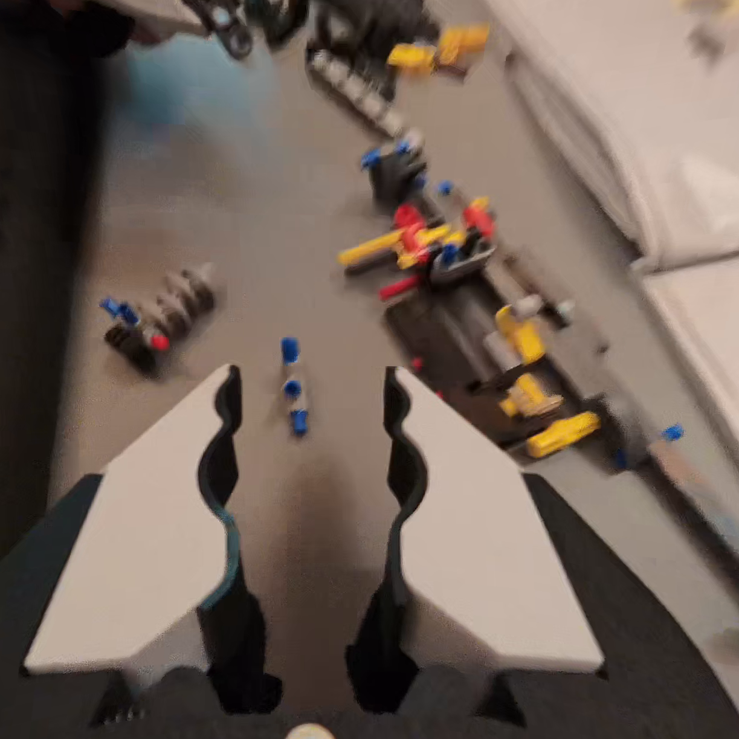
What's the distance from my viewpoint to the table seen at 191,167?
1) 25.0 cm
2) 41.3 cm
1)
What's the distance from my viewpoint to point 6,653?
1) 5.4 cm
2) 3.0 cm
1)
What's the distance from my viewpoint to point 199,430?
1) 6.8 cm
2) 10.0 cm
2)
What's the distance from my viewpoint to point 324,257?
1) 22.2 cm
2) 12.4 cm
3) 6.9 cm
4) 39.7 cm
1)
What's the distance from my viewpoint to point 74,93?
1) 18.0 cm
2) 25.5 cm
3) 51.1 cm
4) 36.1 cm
2)
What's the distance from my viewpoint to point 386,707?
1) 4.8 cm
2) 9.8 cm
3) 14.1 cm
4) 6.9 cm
3)
